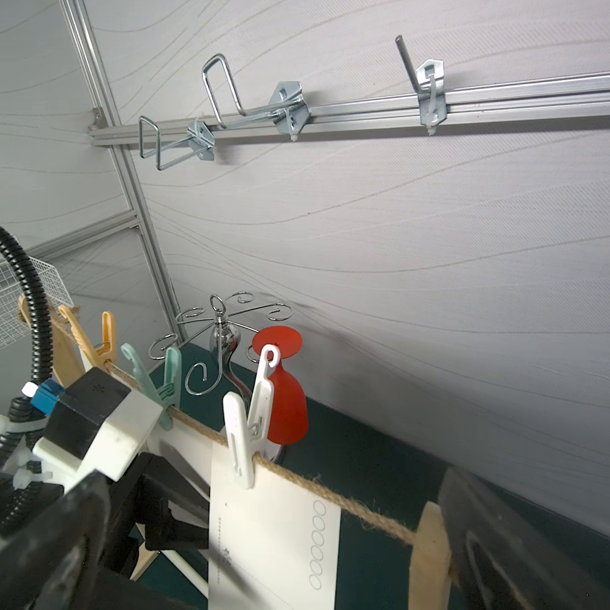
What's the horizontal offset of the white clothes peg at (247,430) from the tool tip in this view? It comes to 0.014 m left.
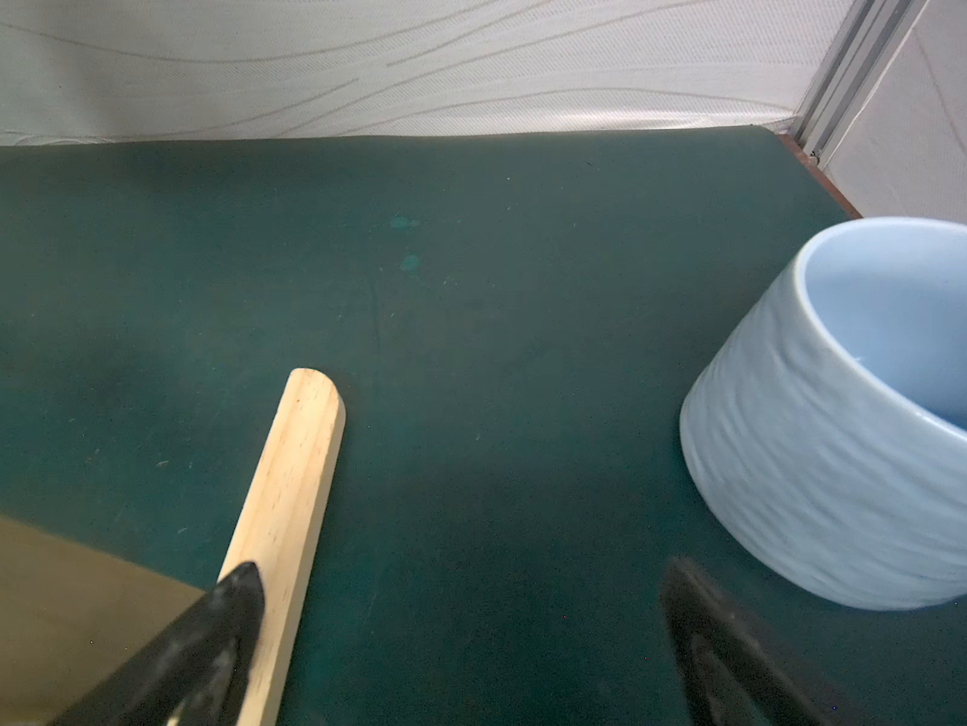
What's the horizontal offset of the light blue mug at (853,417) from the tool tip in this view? It comes to 0.109 m right.
